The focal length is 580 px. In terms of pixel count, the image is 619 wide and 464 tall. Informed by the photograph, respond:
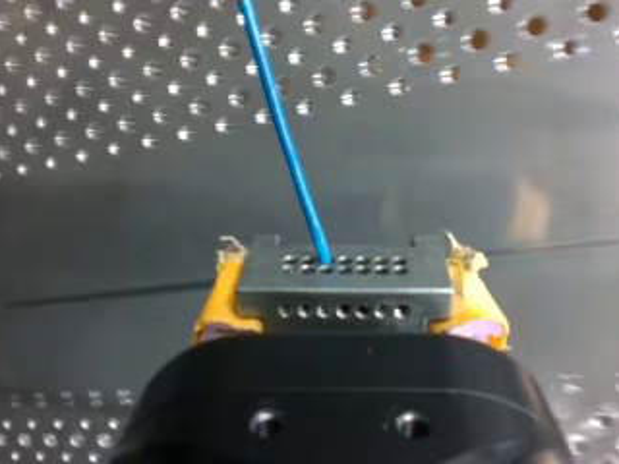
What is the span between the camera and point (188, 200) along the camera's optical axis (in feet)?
0.913

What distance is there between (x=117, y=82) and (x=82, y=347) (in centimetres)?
13.9

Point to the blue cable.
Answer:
(283, 136)

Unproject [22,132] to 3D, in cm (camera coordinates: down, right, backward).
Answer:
(-5.1, -14.8, -31.5)

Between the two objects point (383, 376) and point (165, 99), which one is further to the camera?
point (165, 99)

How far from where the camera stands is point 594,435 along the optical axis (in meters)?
0.216

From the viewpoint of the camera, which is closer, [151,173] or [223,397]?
[223,397]

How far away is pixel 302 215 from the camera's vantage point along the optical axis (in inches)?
9.96

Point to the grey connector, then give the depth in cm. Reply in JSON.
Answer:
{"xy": [339, 285], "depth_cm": 11.1}

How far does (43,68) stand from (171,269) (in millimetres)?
119

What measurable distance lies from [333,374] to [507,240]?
15.6 cm

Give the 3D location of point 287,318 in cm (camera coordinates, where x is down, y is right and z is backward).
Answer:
(1.7, -0.4, -11.3)

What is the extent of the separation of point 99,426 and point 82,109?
0.545ft

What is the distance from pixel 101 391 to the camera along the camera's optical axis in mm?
315

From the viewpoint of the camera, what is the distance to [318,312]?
4.42 inches

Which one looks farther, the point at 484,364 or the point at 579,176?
the point at 579,176

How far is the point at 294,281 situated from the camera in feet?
0.372

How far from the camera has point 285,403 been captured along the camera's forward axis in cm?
7.6

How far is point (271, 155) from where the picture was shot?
256mm
